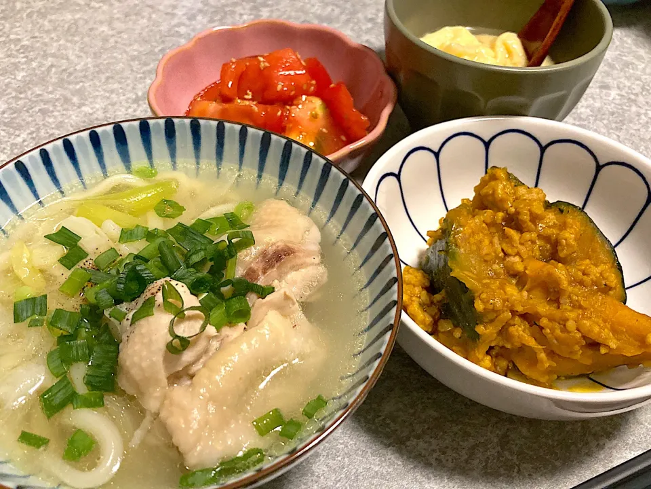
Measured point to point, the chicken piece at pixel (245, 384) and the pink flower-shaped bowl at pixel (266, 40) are 219 mm apart.
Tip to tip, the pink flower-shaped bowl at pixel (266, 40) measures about 120 mm.
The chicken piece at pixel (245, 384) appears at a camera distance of 250 mm.
